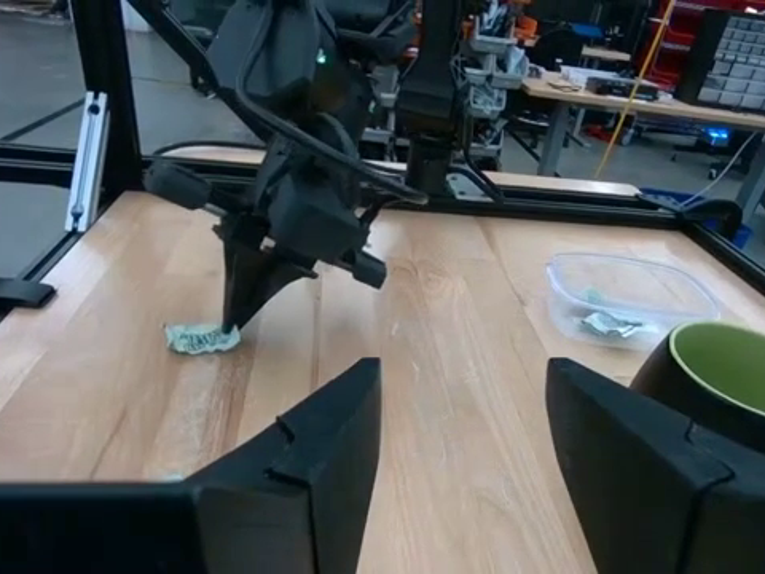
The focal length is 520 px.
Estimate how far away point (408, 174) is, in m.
0.644
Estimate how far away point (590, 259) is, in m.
0.595
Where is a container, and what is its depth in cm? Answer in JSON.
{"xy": [623, 300], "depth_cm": 52.2}
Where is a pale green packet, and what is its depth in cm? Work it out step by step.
Location: (195, 340)
Endpoints: (168, 341), (240, 337)
Size in pixels = √((240 - 168)² + (341 - 337)²) = 72 px
Physical size ≈ 5.1 cm
Distance = focal length × physical size / size in pixels = 520 × 5.1 / 72 = 36.8 cm
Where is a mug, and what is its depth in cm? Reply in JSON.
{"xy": [719, 372], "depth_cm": 29.5}
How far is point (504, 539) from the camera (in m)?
0.278
